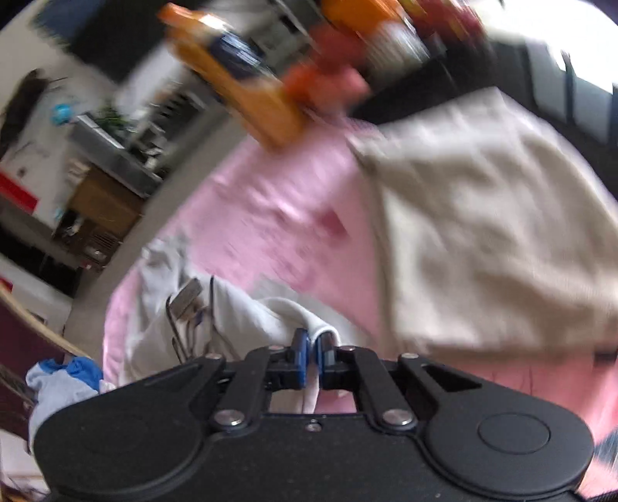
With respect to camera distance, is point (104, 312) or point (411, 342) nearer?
point (411, 342)

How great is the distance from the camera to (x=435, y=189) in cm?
20.2

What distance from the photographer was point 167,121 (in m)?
1.845

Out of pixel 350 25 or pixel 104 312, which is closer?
pixel 350 25

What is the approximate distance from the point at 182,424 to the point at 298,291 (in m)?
0.227

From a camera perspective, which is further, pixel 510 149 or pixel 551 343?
pixel 510 149

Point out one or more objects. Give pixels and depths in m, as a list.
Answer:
- beige folded cloth (483, 232): 0.172 m

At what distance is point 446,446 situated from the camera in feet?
0.141

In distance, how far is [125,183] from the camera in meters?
1.917

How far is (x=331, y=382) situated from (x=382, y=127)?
32.5cm

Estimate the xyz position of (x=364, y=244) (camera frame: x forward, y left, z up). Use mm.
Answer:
(258, -45, 18)

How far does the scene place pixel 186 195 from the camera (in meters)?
1.602

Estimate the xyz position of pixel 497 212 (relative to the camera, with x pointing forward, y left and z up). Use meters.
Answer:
(0.170, -0.129, 0.036)

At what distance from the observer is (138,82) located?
1.569m

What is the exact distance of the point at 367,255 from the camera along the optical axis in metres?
0.251

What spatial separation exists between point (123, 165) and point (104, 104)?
0.576m

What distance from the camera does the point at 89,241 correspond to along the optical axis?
192.2cm

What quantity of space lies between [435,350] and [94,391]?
2.023 feet
